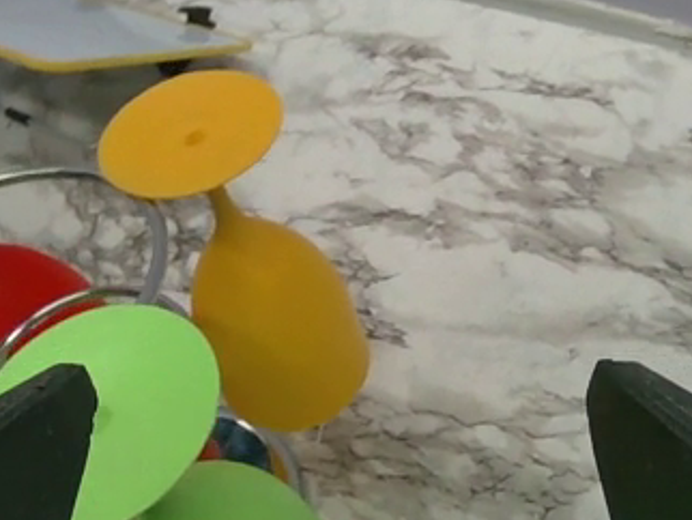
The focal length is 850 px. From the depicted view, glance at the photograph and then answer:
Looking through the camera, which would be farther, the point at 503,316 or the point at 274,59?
the point at 274,59

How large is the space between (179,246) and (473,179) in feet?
0.727

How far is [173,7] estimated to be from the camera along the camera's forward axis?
0.826 meters

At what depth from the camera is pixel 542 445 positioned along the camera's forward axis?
0.477 meters

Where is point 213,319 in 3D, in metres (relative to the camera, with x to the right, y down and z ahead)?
(-0.058, 0.026, 0.376)

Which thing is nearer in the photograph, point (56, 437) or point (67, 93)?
point (56, 437)

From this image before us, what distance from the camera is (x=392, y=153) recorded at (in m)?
0.644

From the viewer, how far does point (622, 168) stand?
23.17 inches

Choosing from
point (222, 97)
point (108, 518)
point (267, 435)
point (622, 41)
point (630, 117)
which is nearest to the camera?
point (108, 518)

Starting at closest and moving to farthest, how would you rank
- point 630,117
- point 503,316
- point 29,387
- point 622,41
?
point 29,387
point 503,316
point 630,117
point 622,41

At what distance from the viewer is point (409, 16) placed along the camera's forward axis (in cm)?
74.3

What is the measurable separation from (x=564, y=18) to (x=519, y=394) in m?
0.357

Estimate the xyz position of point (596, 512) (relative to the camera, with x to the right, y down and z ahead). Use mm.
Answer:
(135, 136, 447)

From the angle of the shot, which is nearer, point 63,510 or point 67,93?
point 63,510

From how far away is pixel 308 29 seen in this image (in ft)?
2.495

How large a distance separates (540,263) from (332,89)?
250mm

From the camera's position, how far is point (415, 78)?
690mm

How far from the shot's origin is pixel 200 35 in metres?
0.721

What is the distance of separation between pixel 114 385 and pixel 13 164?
542 millimetres

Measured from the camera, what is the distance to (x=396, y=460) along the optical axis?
49.0cm

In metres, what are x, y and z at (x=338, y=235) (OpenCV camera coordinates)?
(-0.005, -0.017, 0.604)

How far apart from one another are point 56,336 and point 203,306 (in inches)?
5.44

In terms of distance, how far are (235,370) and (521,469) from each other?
0.178 metres
